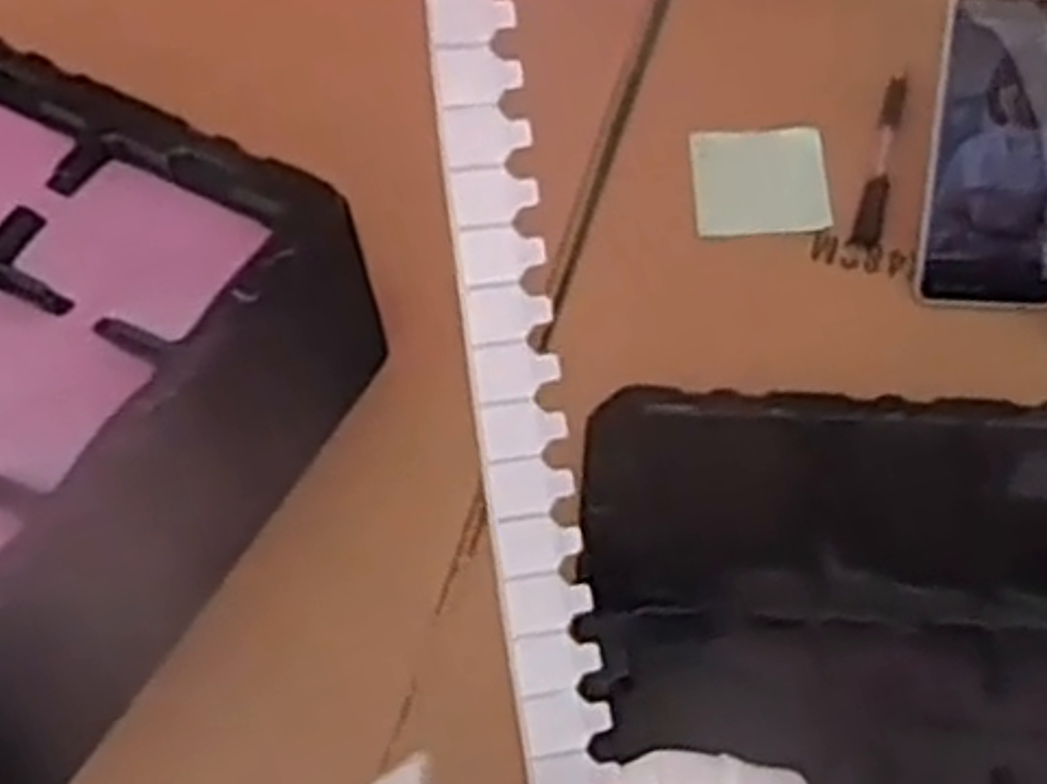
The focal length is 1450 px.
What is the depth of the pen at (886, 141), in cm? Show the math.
Opposite edges: (905, 73), (863, 251)
Physical size across the view ≈ 10.6 cm
Size in pixels = sqrt((905 - 863)^2 + (251 - 73)^2) = 183 px
Depth = focal length * physical size / size in pixels = 1450 * 10.6 / 183 = 84.0 cm
